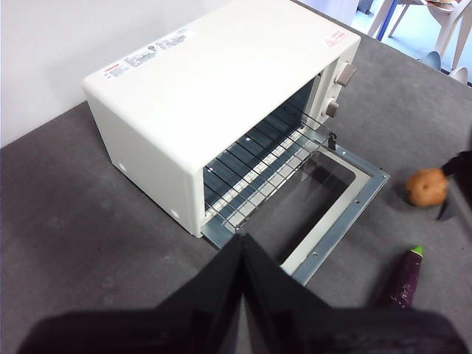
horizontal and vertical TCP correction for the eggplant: right by 22.1 cm / down by 25.4 cm
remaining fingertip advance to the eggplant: 28.6 cm
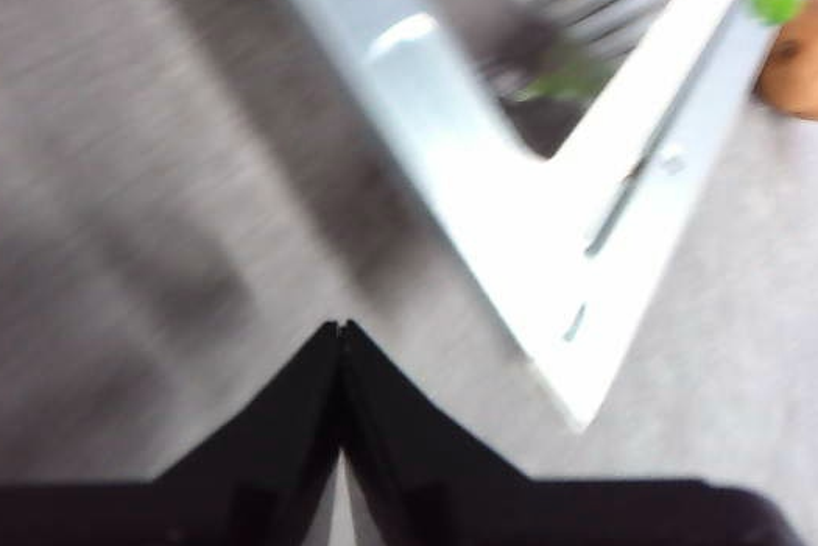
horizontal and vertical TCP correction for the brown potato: right by 22.6 cm / up by 0.5 cm
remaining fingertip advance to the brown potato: 25.1 cm
